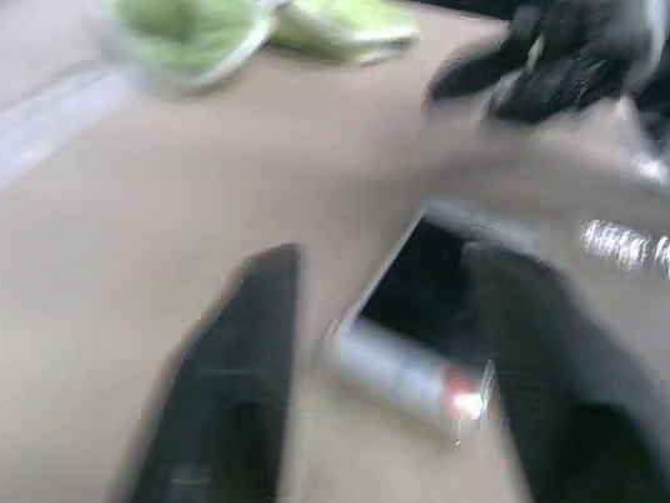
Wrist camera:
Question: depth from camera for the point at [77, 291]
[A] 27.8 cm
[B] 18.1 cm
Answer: [B] 18.1 cm

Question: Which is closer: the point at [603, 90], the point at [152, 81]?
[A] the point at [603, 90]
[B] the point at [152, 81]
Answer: [A] the point at [603, 90]

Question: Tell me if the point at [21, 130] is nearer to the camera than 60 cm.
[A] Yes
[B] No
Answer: [A] Yes

